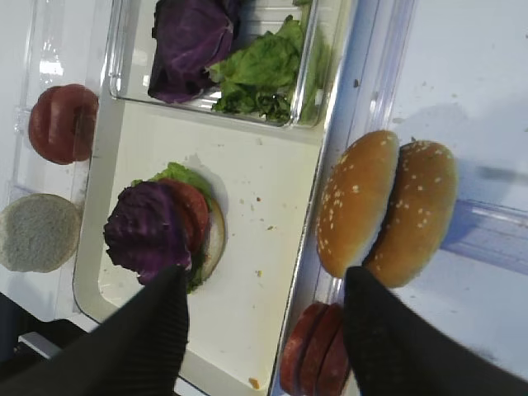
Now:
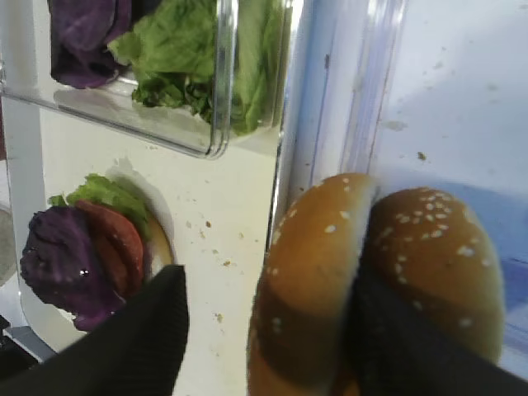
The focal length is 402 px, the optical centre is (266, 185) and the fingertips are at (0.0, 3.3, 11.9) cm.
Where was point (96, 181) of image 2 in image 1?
[176, 166]
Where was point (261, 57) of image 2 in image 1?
[315, 76]
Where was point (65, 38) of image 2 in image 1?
[171, 65]
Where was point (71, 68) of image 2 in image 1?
[165, 88]
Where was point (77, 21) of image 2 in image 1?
[184, 53]
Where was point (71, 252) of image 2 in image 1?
[156, 212]
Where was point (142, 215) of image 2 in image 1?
[207, 193]
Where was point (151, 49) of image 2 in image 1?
[243, 69]
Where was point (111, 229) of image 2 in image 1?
[186, 200]
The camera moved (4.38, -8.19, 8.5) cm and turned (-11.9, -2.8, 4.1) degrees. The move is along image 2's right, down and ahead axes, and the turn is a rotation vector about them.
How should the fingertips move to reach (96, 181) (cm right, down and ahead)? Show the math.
Same point in image 1: (176, 166)
Lens distortion: small
Without the rotation = (176, 166) rotated by (11.9, 2.8, -4.1) degrees = (190, 87)
Disparity in x = 190 - 96 = 94 px
Pixels from centre = 190 - 266 = -76 px
Depth = (focal length * move right - pixels from centre * move ahead) / disparity = (402 * 4.38 - (-76) * 8.5) / 94 = (1760.76 - (-646)) / 94 = 2406.76 / 94 = 25.6 cm
Right of the camera = (x - centre x) * depth / focal length = (96 - 266) * 25.6 / 402 = -10.8 cm
Down from the camera = (y - centre y) * depth / focal length = (181 - 185) * 25.6 / 402 = -0.3 cm
Offset = (right, down, depth) - fingertips = (-10.8, -0.3, 25.6) - (0.0, 3.3, 11.9) = (-10.8, -3.6, 13.7) cm
Would the fingertips close on that exact spot? no
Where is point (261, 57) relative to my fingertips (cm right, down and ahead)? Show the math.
Same point in image 1: (315, 76)
Lens distortion: small
Without the rotation = (315, 76) rotated by (11.9, 2.8, -4.1) degrees = (328, -26)
Disparity in y = -26 - 57 = -83 px
Pixels from centre = -26 - 185 = -211 px
Depth = (focal length * move down - pixels from centre * move ahead) / disparity = (402 * (-8.19) - (-211) * 8.5) / (-83) = (-3292.38 - (-1793.5)) / (-83) = -1498.88 / (-83) = 18.1 cm
Right of the camera = (x - centre x) * depth / focal length = (261 - 266) * 18.1 / 402 = -0.2 cm
Down from the camera = (y - centre y) * depth / focal length = (57 - 185) * 18.1 / 402 = -5.8 cm
Offset = (right, down, depth) - fingertips = (-0.2, -5.8, 18.1) - (0.0, 3.3, 11.9) = (-0.2, -9.1, 6.2) cm
Would the fingertips close on that exact spot? no
